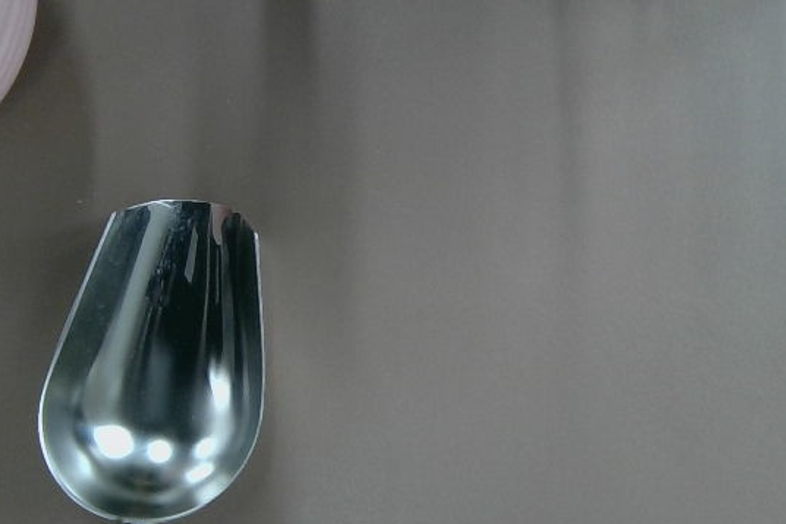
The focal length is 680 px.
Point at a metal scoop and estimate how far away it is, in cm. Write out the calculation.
Position in the image: (150, 408)
Opposite edges: (50, 368), (256, 437)
Size in pixels = sqrt((256 - 50)**2 + (437 - 368)**2) = 217 px
Actual size ~ 9.6 cm
Distance from the camera = focal length * actual size / size in pixels = 680 * 9.6 / 217 = 30.1 cm
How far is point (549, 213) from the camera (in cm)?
35.0
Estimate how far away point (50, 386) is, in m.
0.301
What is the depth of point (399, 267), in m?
0.346
